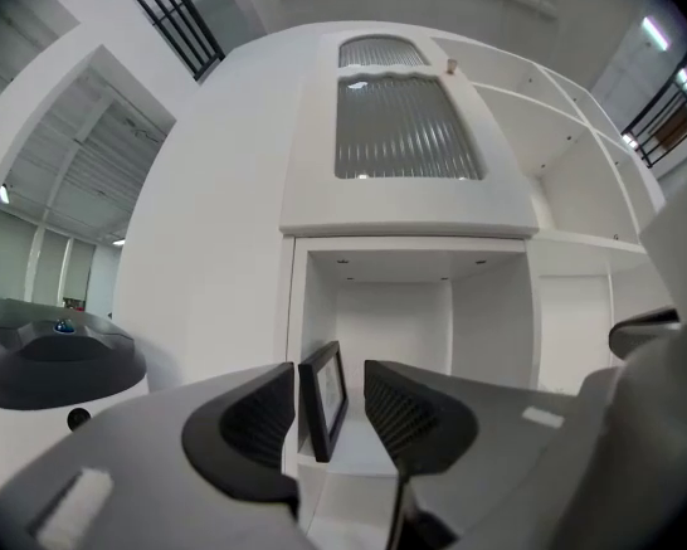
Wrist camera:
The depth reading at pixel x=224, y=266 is 483 mm.
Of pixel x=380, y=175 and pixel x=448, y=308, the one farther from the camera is pixel x=448, y=308.
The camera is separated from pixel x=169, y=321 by 483 mm.
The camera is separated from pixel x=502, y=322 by 207 mm.
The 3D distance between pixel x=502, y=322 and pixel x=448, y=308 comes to 177 mm.
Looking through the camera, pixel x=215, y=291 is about 474 mm away.
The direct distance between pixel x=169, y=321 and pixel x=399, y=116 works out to 808 mm.
